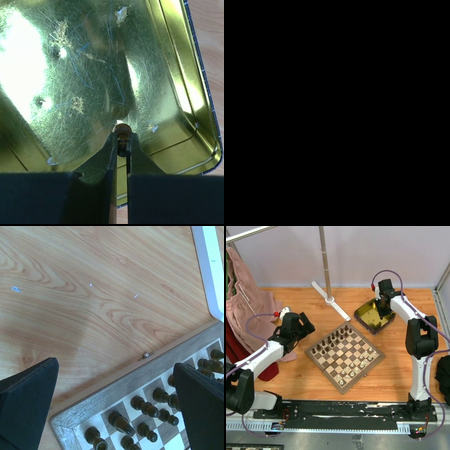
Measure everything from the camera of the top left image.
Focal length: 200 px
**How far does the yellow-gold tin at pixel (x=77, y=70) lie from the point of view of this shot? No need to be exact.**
17 centimeters

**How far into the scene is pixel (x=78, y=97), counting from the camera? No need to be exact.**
18 centimeters

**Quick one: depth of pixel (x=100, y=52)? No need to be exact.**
17 centimeters

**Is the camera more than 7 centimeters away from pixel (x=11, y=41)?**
yes

